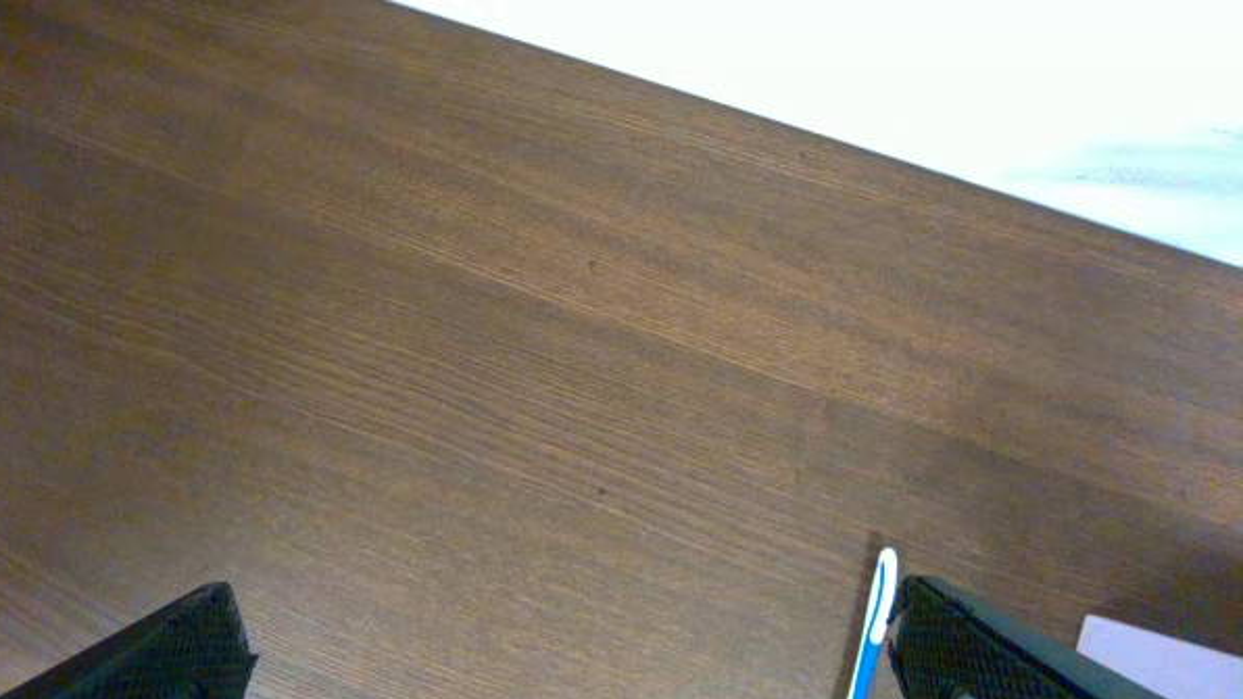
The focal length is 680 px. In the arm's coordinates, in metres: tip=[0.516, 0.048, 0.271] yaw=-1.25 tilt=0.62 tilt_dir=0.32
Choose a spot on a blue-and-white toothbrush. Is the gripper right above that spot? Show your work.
Blue-and-white toothbrush: at (883, 581)
Going straight down, the gripper lands at: (573, 521)
Gap right in the image ~ 0.168 m
Gap up in the image ~ -0.031 m
Image right, in the arm's axes = (cos(yaw), sin(yaw)) = (cos(-1.25), sin(-1.25)) = (0.315, -0.949)
Image up, in the arm's axes = (-sin(yaw), cos(yaw)) = (0.949, 0.315)
Move = gap right * image right + gap up * image up = 0.168 * (0.315, -0.949) + (-0.031) * (0.949, 0.315) = (0.024, -0.169) m
New position = tip + move = (0.516, 0.048) + (0.024, -0.169) = (0.540, -0.121) m
Length of the move = sqrt(0.024**2 + (-0.169)**2) = 0.171 m
Lined up (within 0.02 m)? 0.171 >= 0.02, so no
